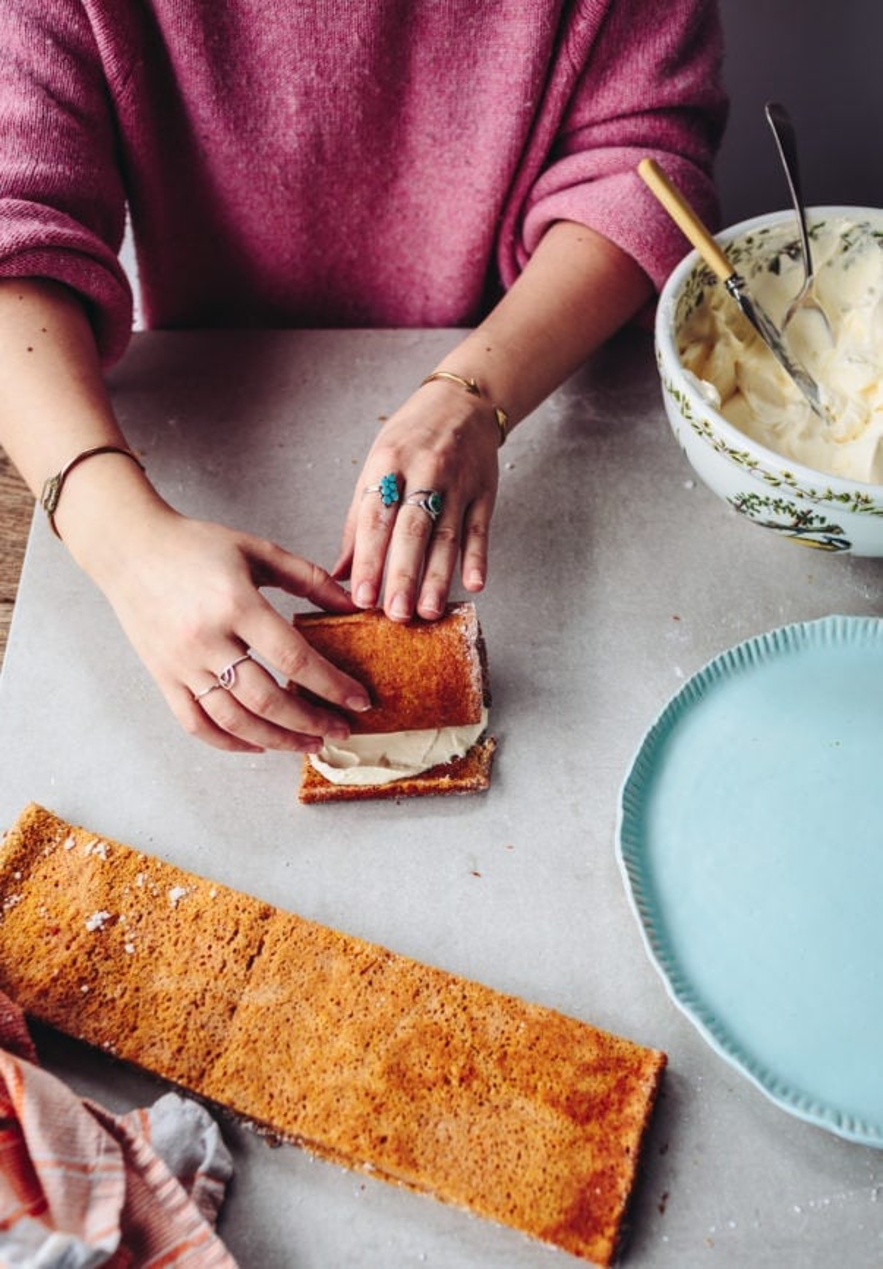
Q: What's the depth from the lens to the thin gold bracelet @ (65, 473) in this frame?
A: I'd say 34.2 in.
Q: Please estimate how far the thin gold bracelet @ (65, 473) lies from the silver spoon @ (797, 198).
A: About 18.1 in.
